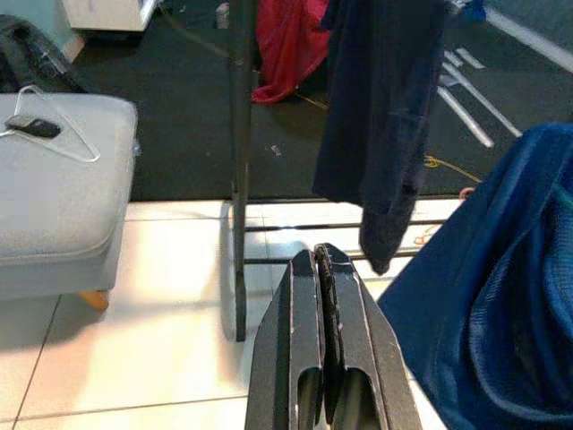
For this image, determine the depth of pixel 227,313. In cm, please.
90.7 cm, roughly.
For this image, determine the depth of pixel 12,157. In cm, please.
72.1 cm, roughly.
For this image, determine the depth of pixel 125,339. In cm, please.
83.8 cm, roughly.
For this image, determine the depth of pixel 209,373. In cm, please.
80.4 cm, roughly.
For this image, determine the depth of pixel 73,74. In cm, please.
128.6 cm, roughly.
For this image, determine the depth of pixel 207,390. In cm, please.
78.1 cm, roughly.
